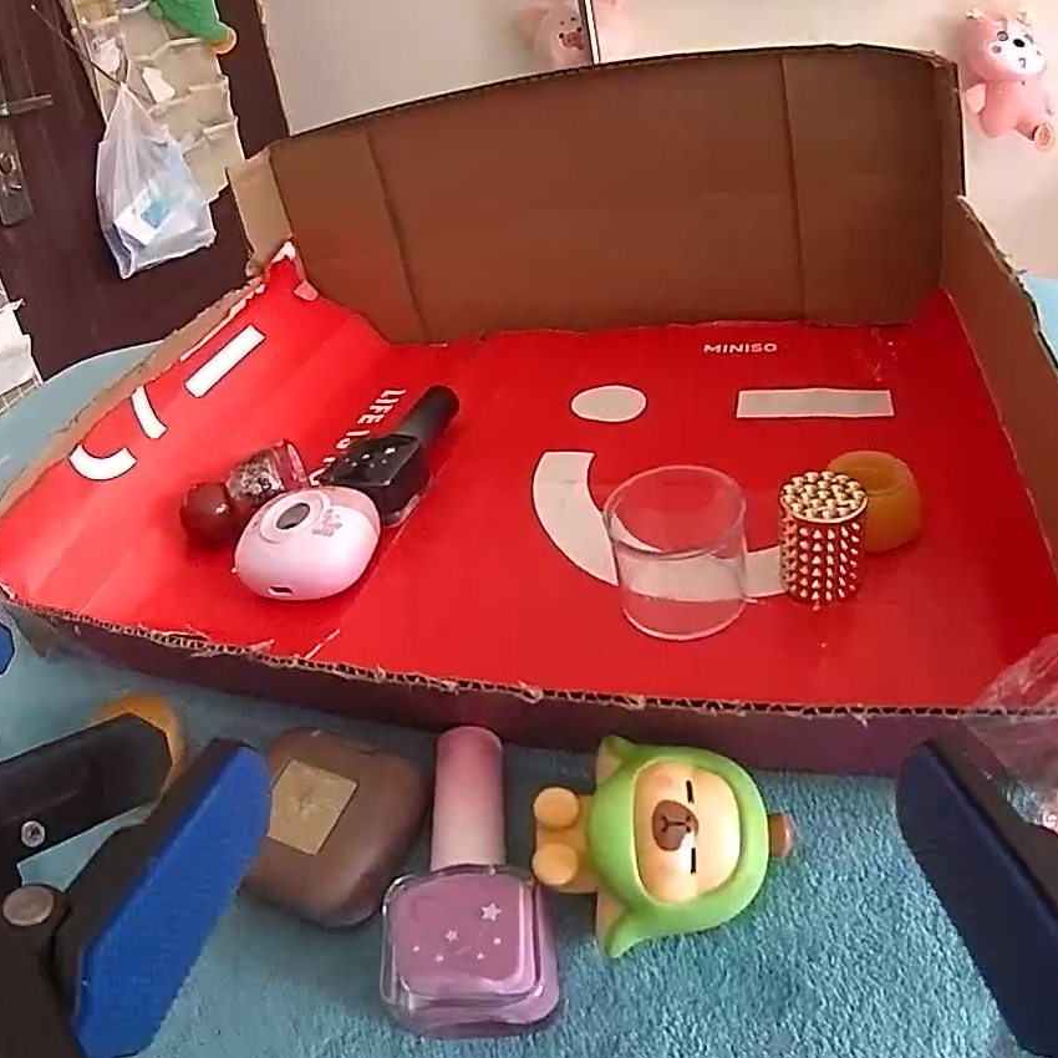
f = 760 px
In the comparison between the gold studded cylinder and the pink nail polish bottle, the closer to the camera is the pink nail polish bottle.
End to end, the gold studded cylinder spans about 3.9 centimetres.
